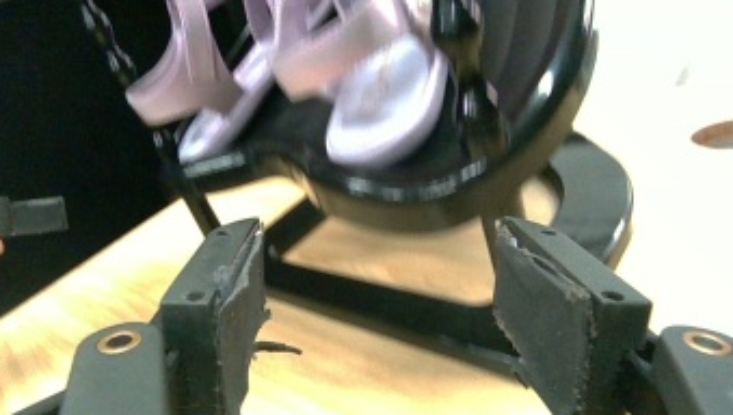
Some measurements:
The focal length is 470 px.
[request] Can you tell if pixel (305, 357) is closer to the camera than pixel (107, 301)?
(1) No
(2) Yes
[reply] 2
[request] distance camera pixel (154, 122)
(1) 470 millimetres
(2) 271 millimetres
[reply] 2
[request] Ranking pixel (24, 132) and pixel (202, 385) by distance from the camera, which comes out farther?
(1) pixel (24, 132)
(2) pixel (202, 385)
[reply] 1
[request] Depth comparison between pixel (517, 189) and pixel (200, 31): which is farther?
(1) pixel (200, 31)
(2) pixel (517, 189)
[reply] 1
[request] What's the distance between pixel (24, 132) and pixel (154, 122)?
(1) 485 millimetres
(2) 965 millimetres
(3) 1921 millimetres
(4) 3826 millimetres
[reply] 2
